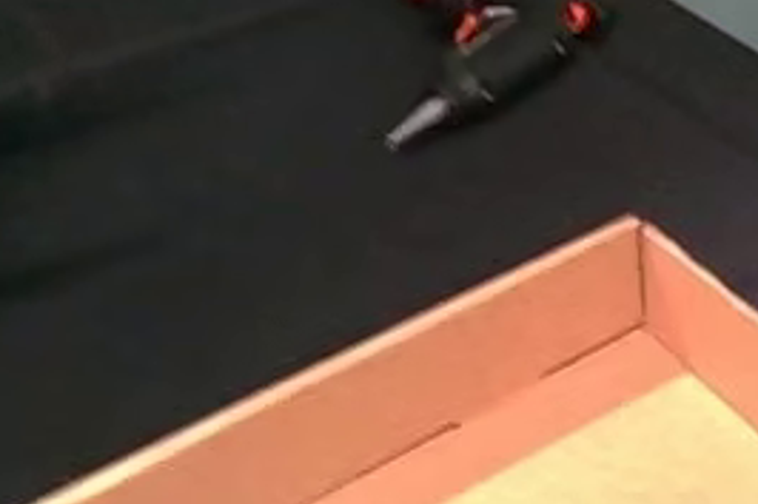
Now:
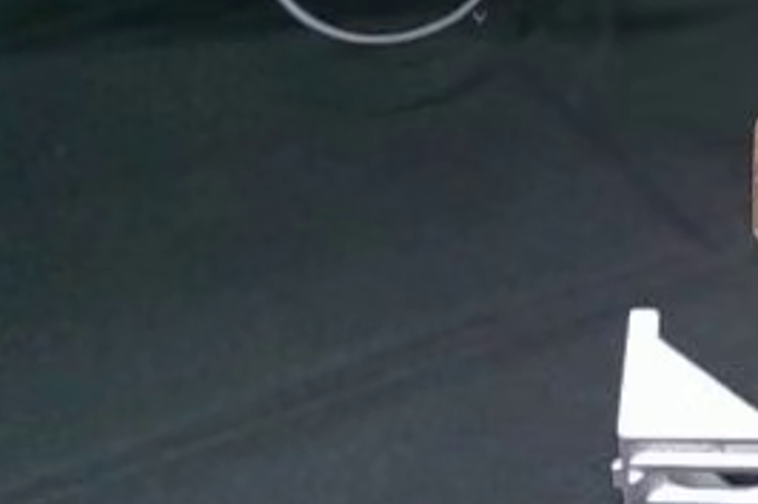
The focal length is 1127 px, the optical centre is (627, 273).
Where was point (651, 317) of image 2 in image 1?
out of view
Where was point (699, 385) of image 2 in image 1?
out of view
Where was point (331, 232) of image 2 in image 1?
out of view
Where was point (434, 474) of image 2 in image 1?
out of view
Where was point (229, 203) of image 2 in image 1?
out of view
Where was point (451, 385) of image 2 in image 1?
out of view
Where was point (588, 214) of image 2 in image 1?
out of view
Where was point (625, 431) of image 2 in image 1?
out of view
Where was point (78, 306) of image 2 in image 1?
out of view
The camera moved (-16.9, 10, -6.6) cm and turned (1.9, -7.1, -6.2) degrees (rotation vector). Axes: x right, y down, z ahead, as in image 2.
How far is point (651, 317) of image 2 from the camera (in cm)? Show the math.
Match in image 1: out of view, so can't triangulate
Depth by eye ≈ 26.6 cm
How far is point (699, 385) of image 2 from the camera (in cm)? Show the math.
Match in image 1: out of view, so can't triangulate
Depth by eye ≈ 24.7 cm
